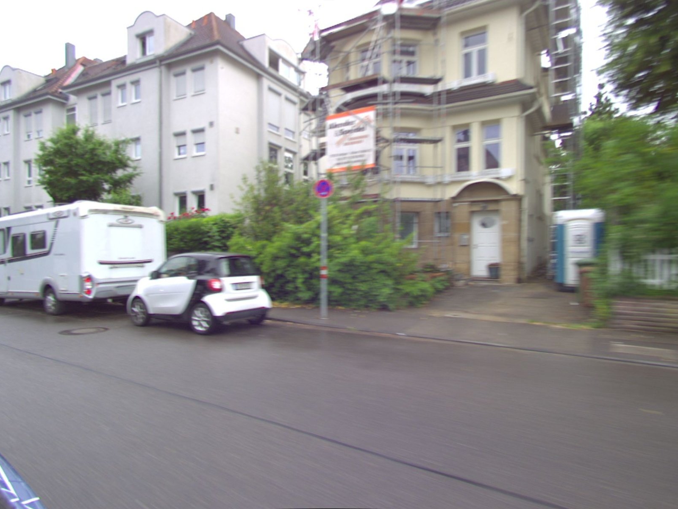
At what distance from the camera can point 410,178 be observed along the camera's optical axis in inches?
602

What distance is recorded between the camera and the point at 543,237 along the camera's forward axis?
19.4 meters

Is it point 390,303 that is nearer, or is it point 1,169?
point 390,303

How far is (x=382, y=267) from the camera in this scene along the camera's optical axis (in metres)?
10.1

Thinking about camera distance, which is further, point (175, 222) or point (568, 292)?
point (175, 222)

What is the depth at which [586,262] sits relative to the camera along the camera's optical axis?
1044cm

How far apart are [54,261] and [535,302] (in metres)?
11.7

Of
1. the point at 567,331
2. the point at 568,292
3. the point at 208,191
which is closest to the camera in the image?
the point at 567,331

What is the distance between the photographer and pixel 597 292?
26.7ft

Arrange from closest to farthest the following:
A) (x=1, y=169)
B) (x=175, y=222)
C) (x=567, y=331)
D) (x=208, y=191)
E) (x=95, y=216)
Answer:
(x=567, y=331) → (x=95, y=216) → (x=175, y=222) → (x=208, y=191) → (x=1, y=169)

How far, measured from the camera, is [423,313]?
9370mm

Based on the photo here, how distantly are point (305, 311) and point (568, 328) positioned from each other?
18.0 feet

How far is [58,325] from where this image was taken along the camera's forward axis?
8.67 metres

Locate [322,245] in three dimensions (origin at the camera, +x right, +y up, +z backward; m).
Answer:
(-0.41, 0.21, -10.58)

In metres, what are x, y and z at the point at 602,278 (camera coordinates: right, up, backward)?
(5.12, -0.45, -8.29)

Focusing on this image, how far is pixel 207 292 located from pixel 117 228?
4.23 metres

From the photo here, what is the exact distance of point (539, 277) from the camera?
589 inches

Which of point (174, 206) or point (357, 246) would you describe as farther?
point (174, 206)

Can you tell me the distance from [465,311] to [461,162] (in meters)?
7.68

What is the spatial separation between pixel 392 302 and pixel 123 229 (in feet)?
22.4

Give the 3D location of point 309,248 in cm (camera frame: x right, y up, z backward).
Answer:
(-72, 15, -1056)

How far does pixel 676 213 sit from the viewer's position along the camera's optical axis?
701cm

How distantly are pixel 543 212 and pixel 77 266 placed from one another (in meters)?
18.7
